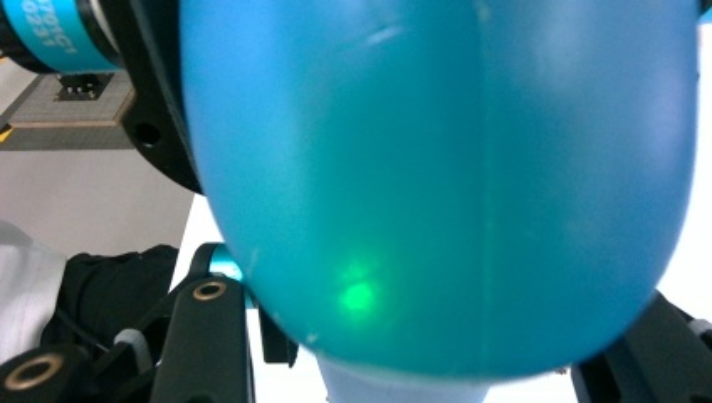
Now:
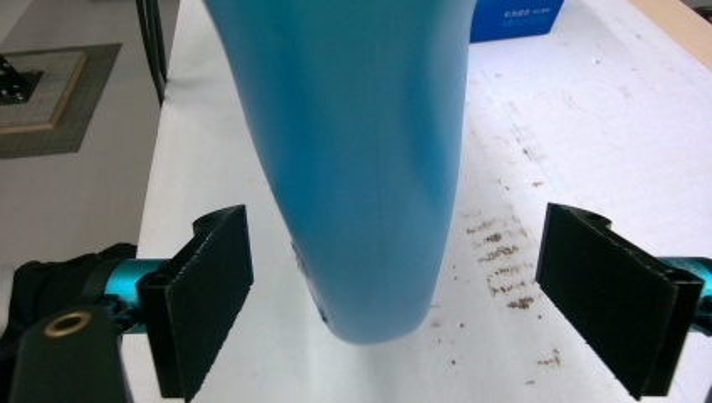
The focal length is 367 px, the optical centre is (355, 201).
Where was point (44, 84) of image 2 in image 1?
[113, 85]
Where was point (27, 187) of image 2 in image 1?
[86, 177]
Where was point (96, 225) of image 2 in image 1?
[141, 220]
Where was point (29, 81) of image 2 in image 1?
[102, 81]
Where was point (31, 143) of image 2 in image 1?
[95, 137]
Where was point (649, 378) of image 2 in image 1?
on the gripper
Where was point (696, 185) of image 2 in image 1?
out of view
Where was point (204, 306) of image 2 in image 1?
on the gripper
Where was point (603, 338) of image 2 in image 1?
on the gripper
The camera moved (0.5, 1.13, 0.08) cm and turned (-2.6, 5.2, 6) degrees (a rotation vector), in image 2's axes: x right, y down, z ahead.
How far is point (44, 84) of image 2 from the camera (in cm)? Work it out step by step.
Same point in image 1: (113, 85)
Lens distortion: small
Corrected for the turn = (113, 85) rotated by (2.6, -5.2, -6) degrees = (45, 88)
Parallax in y = 88 - 84 = 4 px, too small to triangulate
Estimated depth ≈ 123.2 cm
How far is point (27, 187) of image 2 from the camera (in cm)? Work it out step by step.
Same point in image 1: (86, 177)
Lens distortion: small
Corrected for the turn = (86, 177) rotated by (2.6, -5.2, -6) degrees = (28, 190)
Parallax in y = 190 - 187 = 3 px, too small to triangulate
Estimated depth ≈ 103.0 cm
